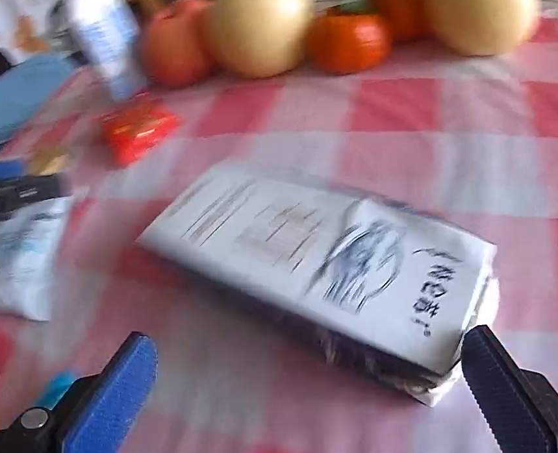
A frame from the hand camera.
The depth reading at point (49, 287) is 22 cm.
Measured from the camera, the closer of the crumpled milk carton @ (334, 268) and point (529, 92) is the crumpled milk carton @ (334, 268).
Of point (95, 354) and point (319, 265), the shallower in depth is point (319, 265).
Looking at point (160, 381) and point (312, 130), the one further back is point (312, 130).
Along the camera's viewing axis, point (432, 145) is 20 cm out.
